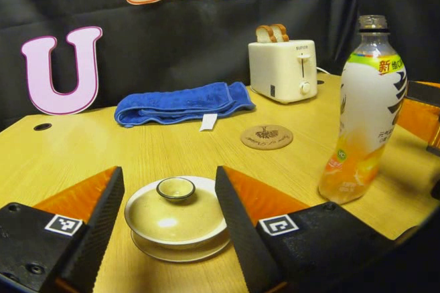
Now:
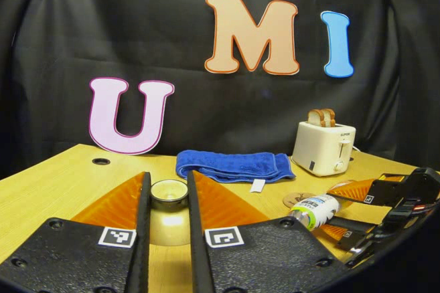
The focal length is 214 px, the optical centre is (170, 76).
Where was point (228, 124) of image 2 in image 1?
[168, 59]
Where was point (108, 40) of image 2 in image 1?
[30, 2]
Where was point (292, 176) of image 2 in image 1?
[251, 106]
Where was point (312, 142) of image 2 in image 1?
[266, 62]
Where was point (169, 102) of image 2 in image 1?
[99, 46]
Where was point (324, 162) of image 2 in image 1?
[286, 84]
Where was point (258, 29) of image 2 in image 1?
out of view
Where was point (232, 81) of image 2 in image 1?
[161, 10]
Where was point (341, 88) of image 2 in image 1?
[290, 5]
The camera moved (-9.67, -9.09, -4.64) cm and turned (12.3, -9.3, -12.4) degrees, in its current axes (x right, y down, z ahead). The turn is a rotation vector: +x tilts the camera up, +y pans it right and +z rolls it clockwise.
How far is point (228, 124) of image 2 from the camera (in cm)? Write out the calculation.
In image 1: (168, 59)
Lens distortion: too large to triangulate
Depth by eye ≈ 67.4 cm
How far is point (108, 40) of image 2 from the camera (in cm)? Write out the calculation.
In image 1: (30, 2)
Lens distortion: too large to triangulate
Depth by eye ≈ 74.6 cm
